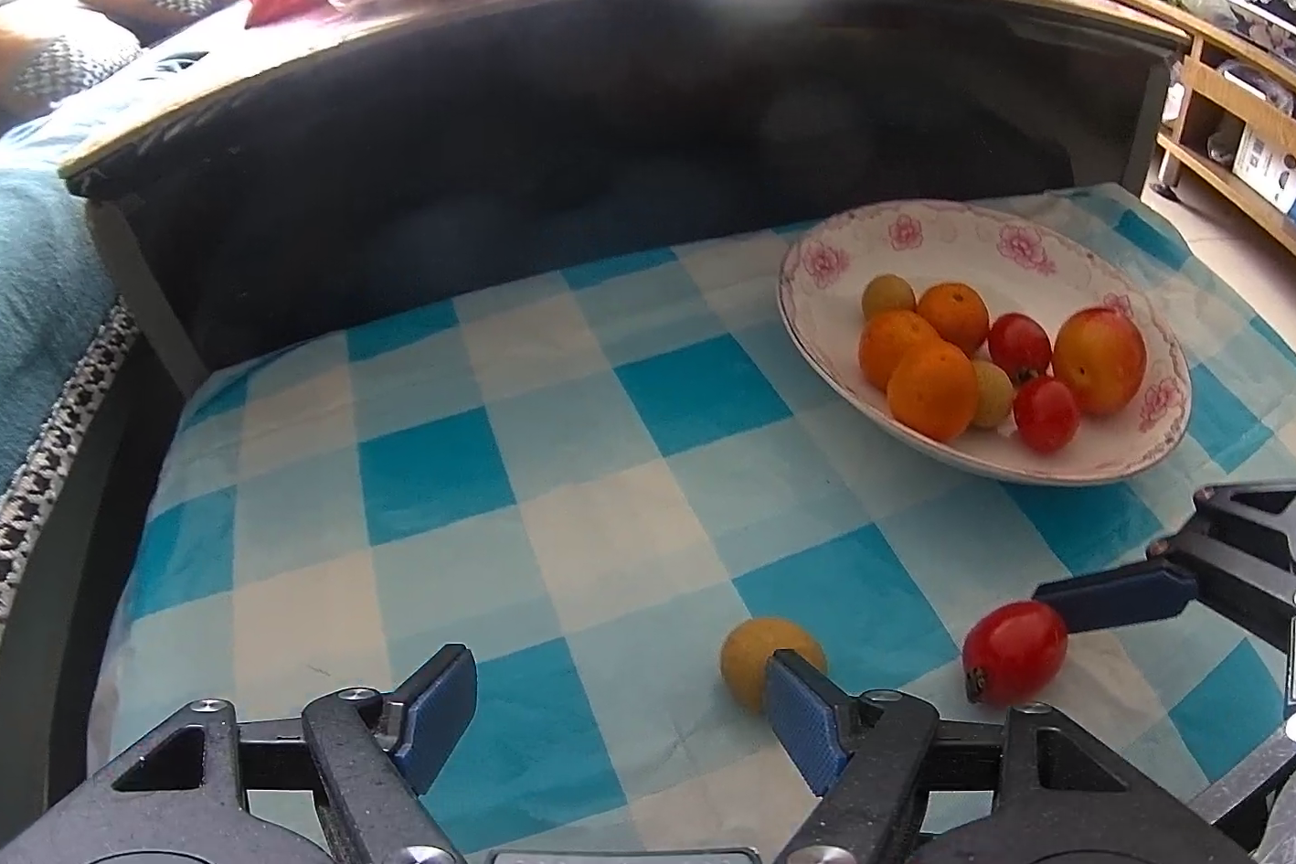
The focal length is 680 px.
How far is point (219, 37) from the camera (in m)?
0.503
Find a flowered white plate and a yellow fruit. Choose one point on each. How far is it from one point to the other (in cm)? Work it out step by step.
Flowered white plate: pixel (1019, 264), depth ≈ 27.6 cm
Yellow fruit: pixel (755, 631), depth ≈ 17.7 cm
Difference in the image plane ≈ 21.7 cm
Depth difference = 27.6 - 17.7 = 9.9 cm
Total distance = sqrt(difference in the image plane^2 + depth difference^2) = sqrt(21.7^2 + 9.9^2) = 23.9 cm
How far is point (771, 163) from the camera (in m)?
0.299
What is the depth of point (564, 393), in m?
0.269
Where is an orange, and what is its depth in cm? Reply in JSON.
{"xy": [933, 383], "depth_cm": 20.3}
